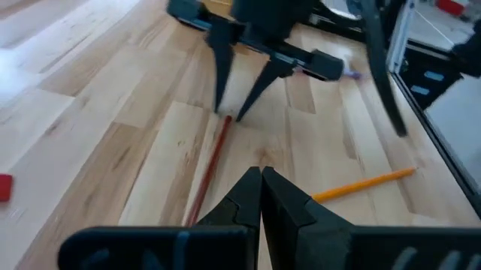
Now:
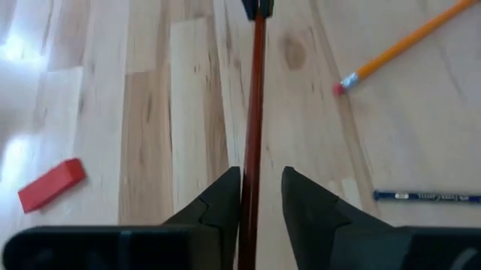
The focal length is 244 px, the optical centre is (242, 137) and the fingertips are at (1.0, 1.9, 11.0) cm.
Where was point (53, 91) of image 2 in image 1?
[30, 106]
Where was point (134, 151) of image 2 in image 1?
[83, 192]
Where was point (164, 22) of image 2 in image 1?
[167, 99]
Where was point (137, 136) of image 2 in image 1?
[95, 179]
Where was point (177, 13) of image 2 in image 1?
[181, 96]
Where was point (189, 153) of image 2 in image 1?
[142, 215]
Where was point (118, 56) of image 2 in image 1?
[114, 105]
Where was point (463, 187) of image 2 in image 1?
out of view
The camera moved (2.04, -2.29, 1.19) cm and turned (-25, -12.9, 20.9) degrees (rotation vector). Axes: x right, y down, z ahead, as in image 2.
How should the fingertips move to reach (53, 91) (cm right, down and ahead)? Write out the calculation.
Same point in image 1: (30, 106)
Lens distortion: small
Without the rotation = (30, 106) rotated by (25, 12.9, -20.9) degrees = (83, 70)
Disparity in x = 83 - 53 = 30 px
Pixels from centre = 83 - 242 = -159 px
Depth = (focal length × move right - pixels from centre × move ahead) / disparity = (244 × 2.04 - (-159) × 1.19) / 30 = (497.76 - (-189.21)) / 30 = 686.97 / 30 = 22.9 cm
Right of the camera ≈ -17.9 cm
Down from the camera ≈ -4.3 cm
Offset = (right, down, depth) - fingertips = (-17.9, -4.3, 22.9) - (1.0, 1.9, 11.0) = (-18.9, -6.2, 11.9) cm
Would the fingertips close on that exact spot? no
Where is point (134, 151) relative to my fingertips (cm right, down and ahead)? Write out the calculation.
Same point in image 1: (83, 192)
Lens distortion: small
Without the rotation = (83, 192) rotated by (25, 12.9, -20.9) degrees = (163, 123)
Disparity in x = 163 - 134 = 29 px
Pixels from centre = 163 - 242 = -79 px
Depth = (focal length × move right - pixels from centre × move ahead) / disparity = (244 × 2.04 - (-79) × 1.19) / 29 = (497.76 - (-94.01)) / 29 = 591.77 / 29 = 20.4 cm
Right of the camera = (x - centre x) × depth / focal length = (134 - 242) × 20.4 / 244 = -9.0 cm
Down from the camera = (y - centre y) × depth / focal length = (151 - 137) × 20.4 / 244 = 1.2 cm
Offset = (right, down, depth) - fingertips = (-9.0, 1.2, 20.4) - (1.0, 1.9, 11.0) = (-10.0, -0.7, 9.4) cm
Would the fingertips close on that exact spot? no
